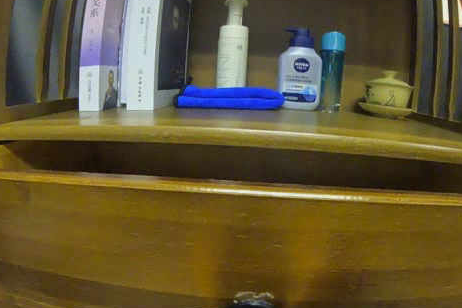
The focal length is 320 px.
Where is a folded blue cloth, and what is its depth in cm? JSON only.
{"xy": [230, 97], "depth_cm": 39.6}
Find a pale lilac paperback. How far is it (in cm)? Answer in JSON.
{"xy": [103, 35], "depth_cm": 32.4}
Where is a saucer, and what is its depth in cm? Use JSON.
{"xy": [386, 111], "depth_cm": 45.7}
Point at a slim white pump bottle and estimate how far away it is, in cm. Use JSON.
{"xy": [232, 43], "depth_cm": 42.2}
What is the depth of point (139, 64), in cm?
33.9
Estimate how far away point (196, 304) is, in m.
0.145
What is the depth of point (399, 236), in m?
0.131
